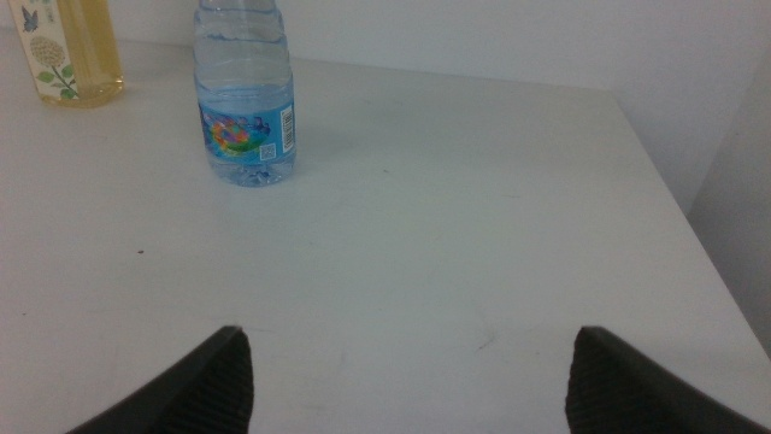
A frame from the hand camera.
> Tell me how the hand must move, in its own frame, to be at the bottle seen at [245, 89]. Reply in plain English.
The bottle seen at [245, 89] is 100 mm left, 24 mm up and 264 mm forward.
